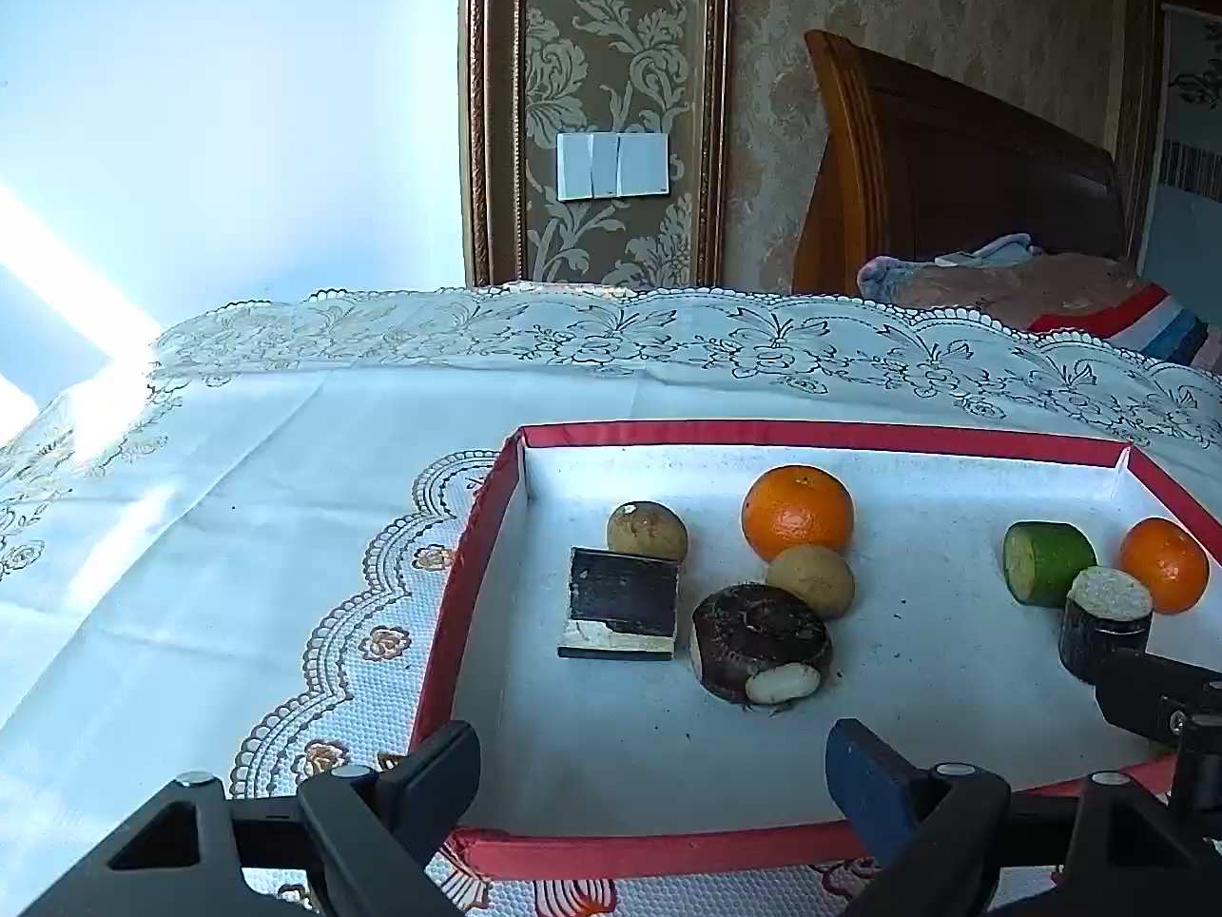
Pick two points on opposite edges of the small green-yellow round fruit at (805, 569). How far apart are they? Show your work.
True span: about 3.1 cm
Opposite edges: (779, 553), (852, 599)
Apparent span = sqrt((852 - 779)^2 + (599 - 553)^2) = 86 px
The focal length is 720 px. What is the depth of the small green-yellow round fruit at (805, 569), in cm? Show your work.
Depth = focal length * true span / apparent span = 720 * 3.1 / 86 = 26.0 cm
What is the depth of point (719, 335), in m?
0.509
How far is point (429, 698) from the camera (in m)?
0.172
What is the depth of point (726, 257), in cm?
109.9
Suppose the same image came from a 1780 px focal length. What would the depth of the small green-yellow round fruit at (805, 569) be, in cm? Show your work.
Depth = focal length * true span / apparent span = 1780 * 3.1 / 86 = 64.2 cm
